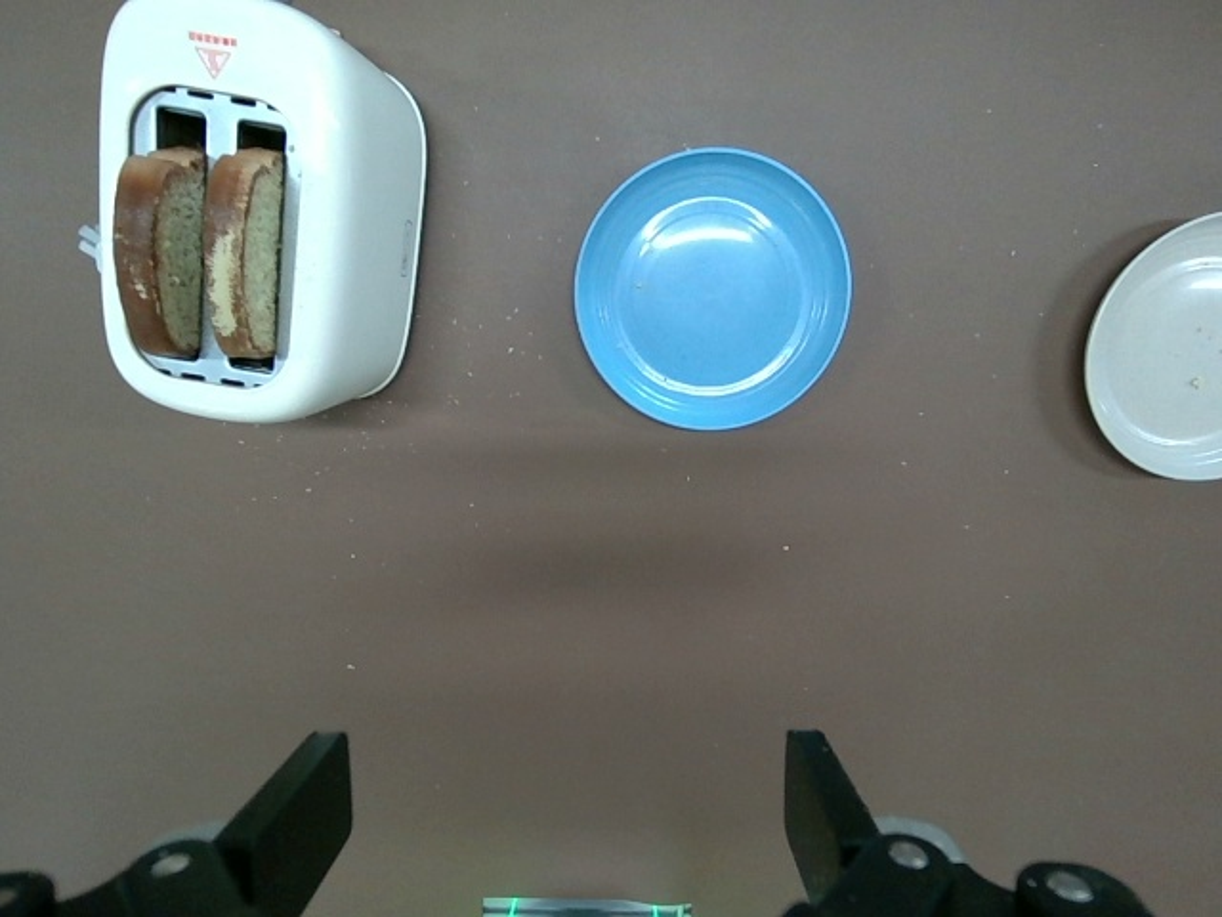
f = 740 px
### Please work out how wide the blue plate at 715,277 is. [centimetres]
19.7 cm

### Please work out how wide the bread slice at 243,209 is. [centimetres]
3.5 cm

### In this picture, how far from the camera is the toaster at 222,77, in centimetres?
37.1 cm

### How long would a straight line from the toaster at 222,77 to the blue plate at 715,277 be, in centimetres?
32.8 cm

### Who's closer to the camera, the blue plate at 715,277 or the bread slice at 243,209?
The bread slice

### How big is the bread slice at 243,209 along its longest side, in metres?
0.102 m

